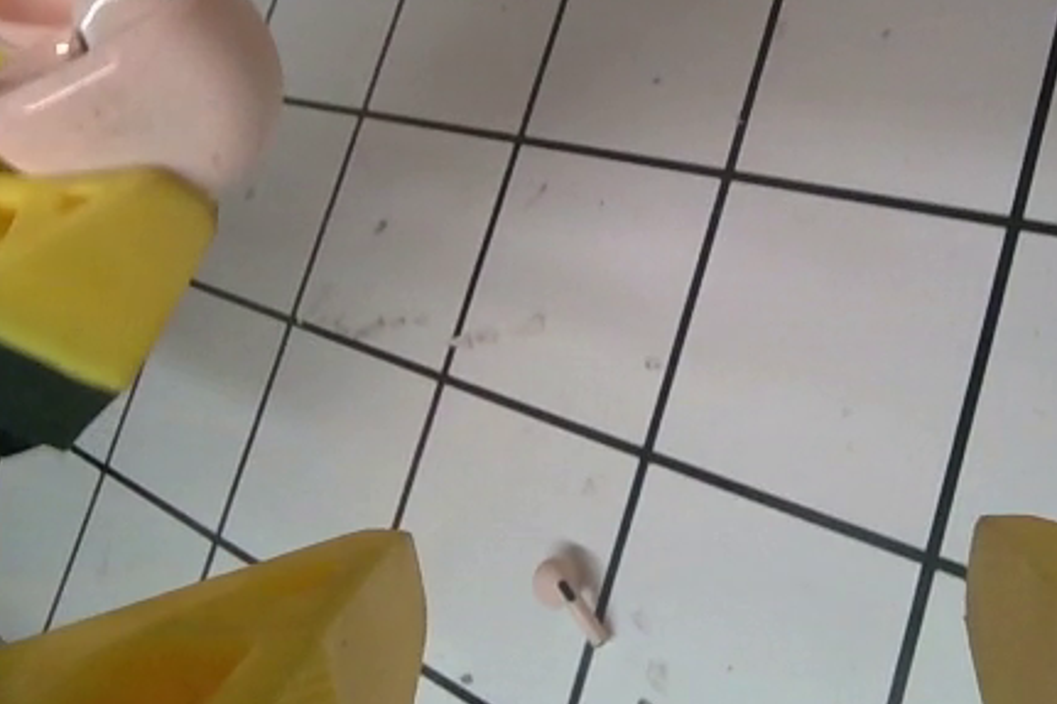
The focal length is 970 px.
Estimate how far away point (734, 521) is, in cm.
30.5
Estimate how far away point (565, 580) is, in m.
0.323
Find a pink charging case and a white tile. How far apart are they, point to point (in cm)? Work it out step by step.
Pink charging case: pixel (175, 91), depth ≈ 14.6 cm
White tile: pixel (835, 325), depth ≈ 30.6 cm
Gap in the image plane ≈ 13.8 cm
Depth gap = 30.6 − 14.6 = 16.0 cm
Distance = √(gap in the image plane² + depth gap²) = √(13.8² + 16.0²) = 21.1 cm
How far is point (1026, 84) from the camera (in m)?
0.295
